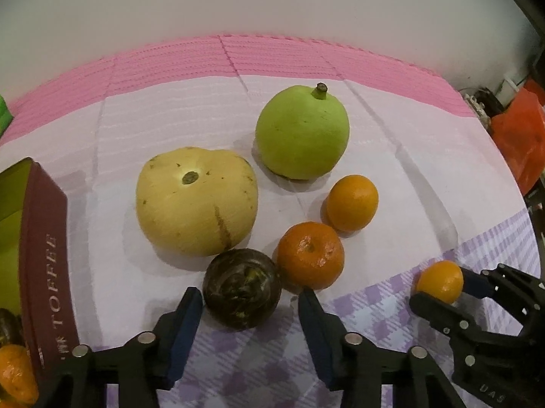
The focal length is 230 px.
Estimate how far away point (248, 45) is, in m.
0.262
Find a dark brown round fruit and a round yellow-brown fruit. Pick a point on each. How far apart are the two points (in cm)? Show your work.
Dark brown round fruit: at (242, 286), depth ≈ 11.0 cm
Round yellow-brown fruit: at (196, 197), depth ≈ 9.9 cm
Gap across the image ≈ 4.6 cm
Depth gap = 11.0 - 9.9 = 1.1 cm
Total distance = √(gap across the image² + depth gap²) = √(4.6² + 1.1²) = 4.7 cm
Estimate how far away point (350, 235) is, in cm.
15.4
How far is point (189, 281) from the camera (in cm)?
13.2
